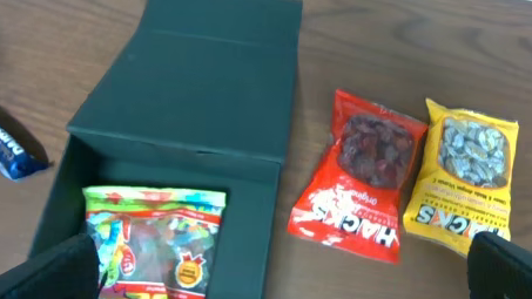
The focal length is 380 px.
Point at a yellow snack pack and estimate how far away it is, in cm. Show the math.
Position in the image: (459, 204)
Edges: (420, 172), (509, 189)
Apparent span = sqrt((509 - 420)**2 + (189 - 172)**2) = 91 px
Physical span ~ 9.4 cm
Depth = focal length * physical span / apparent span = 380 * 9.4 / 91 = 39.3 cm
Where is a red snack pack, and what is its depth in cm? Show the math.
Position in the image: (344, 213)
Edges: (341, 248), (384, 108)
Apparent span = sqrt((384 - 341)**2 + (248 - 108)**2) = 146 px
Physical span ~ 15.8 cm
Depth = focal length * physical span / apparent span = 380 * 15.8 / 146 = 41.1 cm
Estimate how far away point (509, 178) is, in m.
0.405
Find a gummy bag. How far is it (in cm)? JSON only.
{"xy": [152, 224], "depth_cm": 37.1}
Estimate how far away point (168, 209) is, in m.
0.381
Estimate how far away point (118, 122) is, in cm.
35.2
